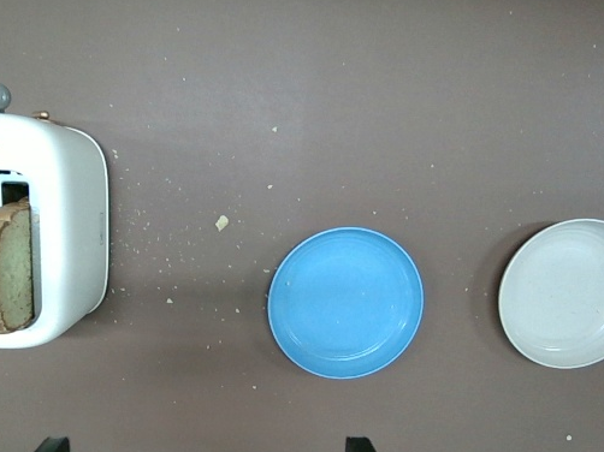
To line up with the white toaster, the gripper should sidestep left.
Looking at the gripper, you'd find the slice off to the left in this shot.
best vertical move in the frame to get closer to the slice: up
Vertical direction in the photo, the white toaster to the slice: down.
